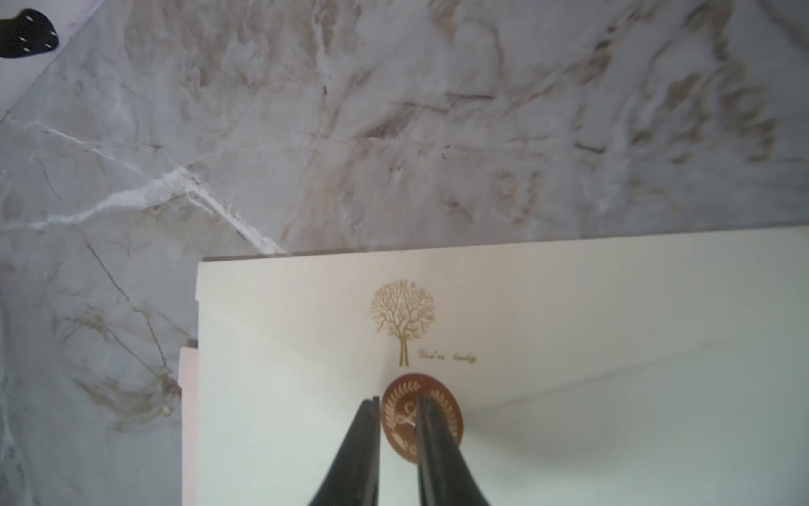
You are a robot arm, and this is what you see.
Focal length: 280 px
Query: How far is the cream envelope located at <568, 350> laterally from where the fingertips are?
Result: 5.2 centimeters to the right
